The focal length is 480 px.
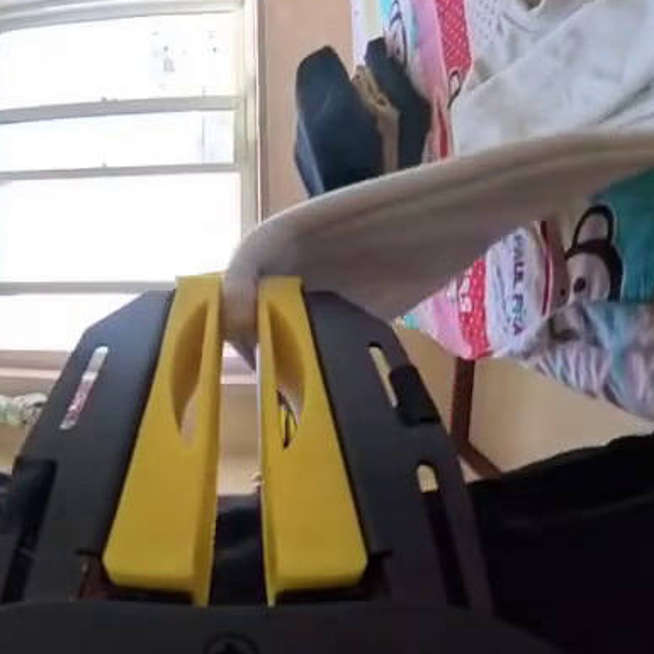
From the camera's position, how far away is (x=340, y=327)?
0.102m

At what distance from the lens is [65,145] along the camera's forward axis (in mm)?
1622

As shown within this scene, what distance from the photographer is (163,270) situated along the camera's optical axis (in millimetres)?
1748

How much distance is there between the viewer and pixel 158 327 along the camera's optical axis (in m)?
0.095

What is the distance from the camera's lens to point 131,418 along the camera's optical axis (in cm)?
7.6

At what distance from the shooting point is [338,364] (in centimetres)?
9.3

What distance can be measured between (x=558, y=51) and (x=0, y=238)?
199.2 centimetres

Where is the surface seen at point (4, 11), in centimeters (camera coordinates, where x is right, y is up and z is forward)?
(-131.0, 135.1, 142.5)

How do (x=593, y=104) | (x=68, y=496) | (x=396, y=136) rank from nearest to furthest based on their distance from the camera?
(x=68, y=496), (x=593, y=104), (x=396, y=136)

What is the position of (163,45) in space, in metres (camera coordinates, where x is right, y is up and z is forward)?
(-0.618, 1.139, 1.636)

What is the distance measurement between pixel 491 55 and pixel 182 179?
1.419 m

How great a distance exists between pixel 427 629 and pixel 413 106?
89.9cm

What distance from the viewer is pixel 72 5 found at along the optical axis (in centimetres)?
149.5

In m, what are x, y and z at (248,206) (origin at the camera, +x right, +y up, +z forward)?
(-0.277, 0.438, 1.687)

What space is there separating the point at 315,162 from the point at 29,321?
1.487 meters

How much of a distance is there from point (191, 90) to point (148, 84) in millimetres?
180

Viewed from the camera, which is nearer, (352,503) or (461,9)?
(352,503)

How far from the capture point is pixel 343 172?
0.852m

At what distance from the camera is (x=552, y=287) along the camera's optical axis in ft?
1.587

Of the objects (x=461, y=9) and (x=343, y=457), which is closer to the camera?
(x=343, y=457)

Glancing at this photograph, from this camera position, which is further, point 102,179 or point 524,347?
point 102,179

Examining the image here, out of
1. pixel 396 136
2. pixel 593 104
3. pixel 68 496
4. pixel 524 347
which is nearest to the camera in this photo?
pixel 68 496

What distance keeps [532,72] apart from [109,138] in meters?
1.676
